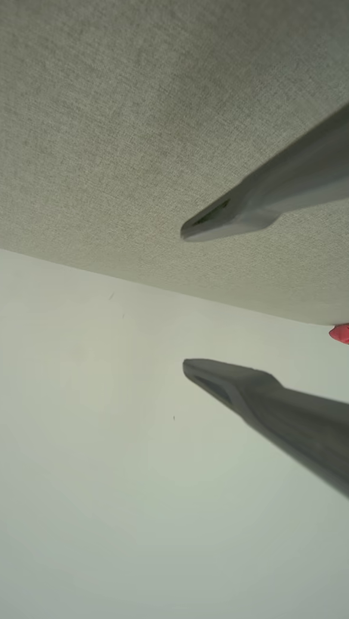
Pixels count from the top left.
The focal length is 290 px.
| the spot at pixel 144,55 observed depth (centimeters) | 11.2 |
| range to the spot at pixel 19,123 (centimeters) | 14.7 |
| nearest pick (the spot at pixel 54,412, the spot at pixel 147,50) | spot at pixel 147,50 |
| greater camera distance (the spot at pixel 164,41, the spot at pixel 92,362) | spot at pixel 92,362 |
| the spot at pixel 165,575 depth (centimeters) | 64.3 |
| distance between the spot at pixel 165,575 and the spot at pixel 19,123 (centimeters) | 83.8 |
